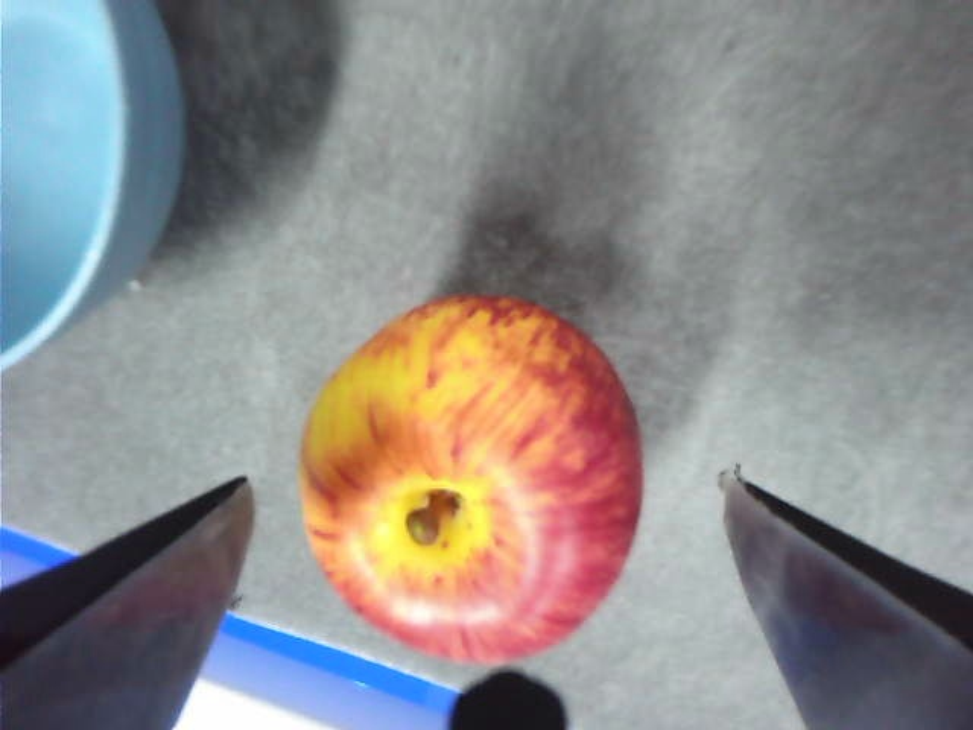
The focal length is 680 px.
Relative to the gripper's fingertips, which is farther away, the bright blue-edged strip at pixel [411, 688] or the apple at pixel [472, 452]?
bright blue-edged strip

Camera directions only: what left/right, up/down and forward/back move takes the blue bowl at pixel [93, 99] to the apple at pixel [472, 452]? (in cm) Positive means left and up and forward.
-10.5, -8.7, -6.8

